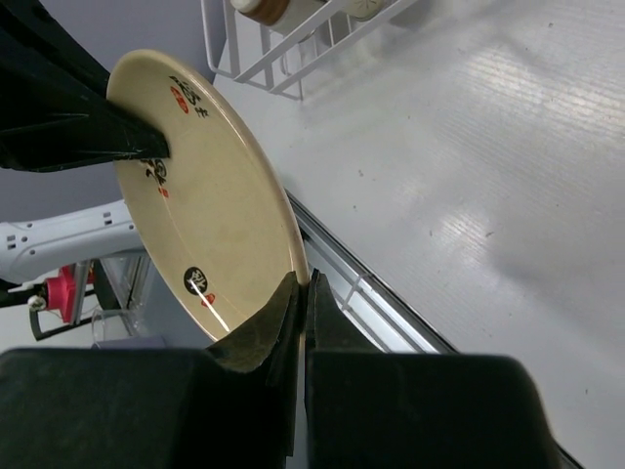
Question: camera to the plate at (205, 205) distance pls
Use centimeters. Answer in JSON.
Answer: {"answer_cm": 20.1}

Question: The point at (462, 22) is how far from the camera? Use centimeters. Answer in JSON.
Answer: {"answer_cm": 36.6}

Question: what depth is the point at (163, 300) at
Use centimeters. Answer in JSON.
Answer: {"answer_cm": 83.4}

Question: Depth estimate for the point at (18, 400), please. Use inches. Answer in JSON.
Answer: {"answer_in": 1.2}

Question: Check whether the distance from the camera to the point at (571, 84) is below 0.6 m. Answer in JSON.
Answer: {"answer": true}

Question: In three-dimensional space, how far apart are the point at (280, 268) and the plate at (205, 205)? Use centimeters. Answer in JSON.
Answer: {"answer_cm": 6.1}

